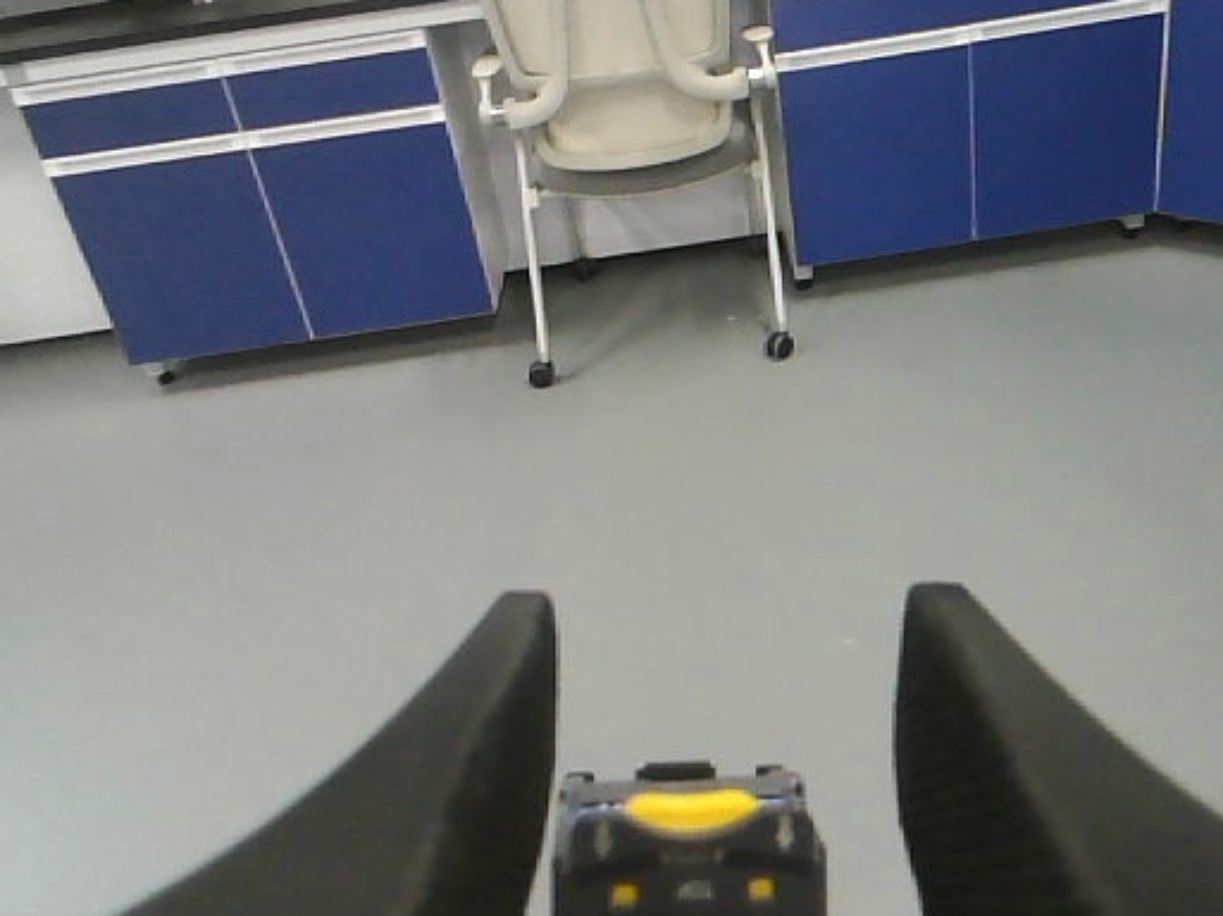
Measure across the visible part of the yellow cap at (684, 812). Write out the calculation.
Physical span ≈ 1.4 cm
Endpoints: (630, 815), (759, 808)
Span in the image = sqrt((759 - 630)^2 + (815 - 808)^2) = 129 px
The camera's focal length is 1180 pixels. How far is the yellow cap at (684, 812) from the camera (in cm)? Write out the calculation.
Distance from the camera = focal length * physical span / span in the image = 1180 * 1.4 / 129 = 12.8 cm
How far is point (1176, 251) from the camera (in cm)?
253.6
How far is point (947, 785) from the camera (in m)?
0.101
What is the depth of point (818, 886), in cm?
12.7
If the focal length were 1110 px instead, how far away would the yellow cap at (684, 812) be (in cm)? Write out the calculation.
Distance from the camera = focal length * physical span / span in the image = 1110 * 1.4 / 129 = 12.0 cm
